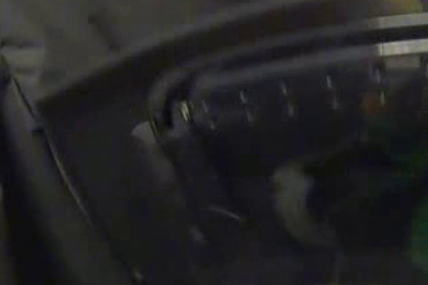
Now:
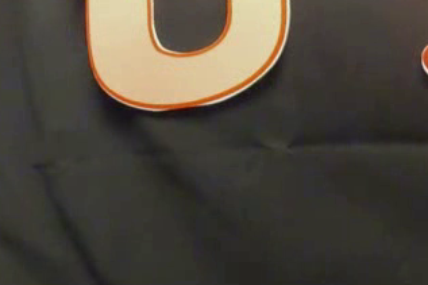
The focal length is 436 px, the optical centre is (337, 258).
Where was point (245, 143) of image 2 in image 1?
out of view
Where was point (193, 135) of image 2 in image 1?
out of view
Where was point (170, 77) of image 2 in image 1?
out of view
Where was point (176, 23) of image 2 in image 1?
out of view
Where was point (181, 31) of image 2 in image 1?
out of view
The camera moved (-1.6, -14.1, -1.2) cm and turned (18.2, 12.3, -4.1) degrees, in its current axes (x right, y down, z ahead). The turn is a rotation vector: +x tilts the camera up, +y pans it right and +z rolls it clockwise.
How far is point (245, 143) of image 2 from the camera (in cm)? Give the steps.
In image 1: out of view, so can't triangulate
Depth by eye ≈ 49.1 cm
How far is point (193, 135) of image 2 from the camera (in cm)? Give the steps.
In image 1: out of view, so can't triangulate
Depth by eye ≈ 49.4 cm
